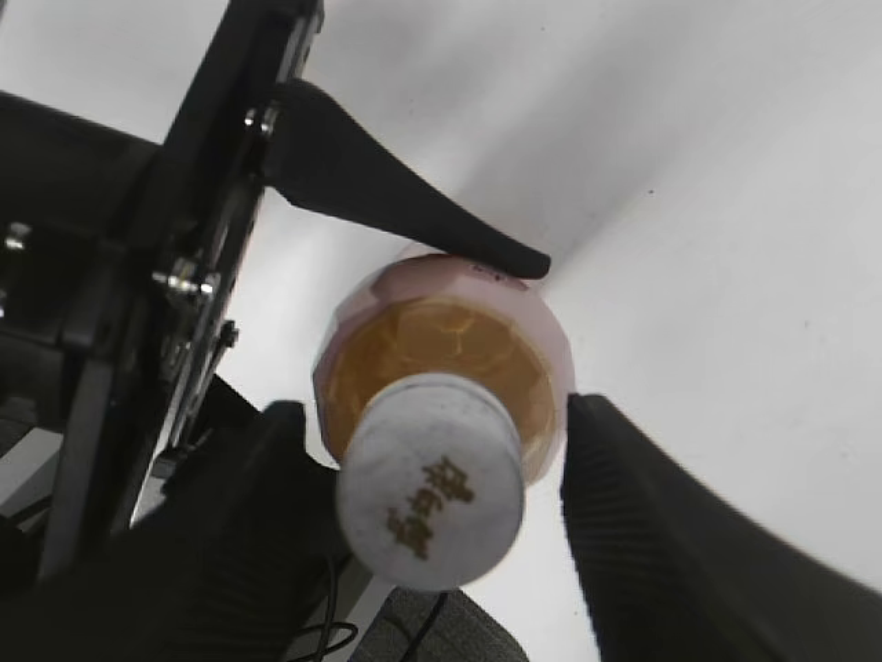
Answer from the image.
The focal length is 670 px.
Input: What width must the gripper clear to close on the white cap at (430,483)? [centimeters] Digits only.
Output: 2.8
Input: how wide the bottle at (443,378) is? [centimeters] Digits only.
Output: 5.6
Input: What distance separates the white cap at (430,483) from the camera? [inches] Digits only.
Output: 4.0
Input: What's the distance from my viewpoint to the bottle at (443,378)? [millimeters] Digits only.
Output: 115
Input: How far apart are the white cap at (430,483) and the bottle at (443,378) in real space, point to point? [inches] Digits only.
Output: 0.8
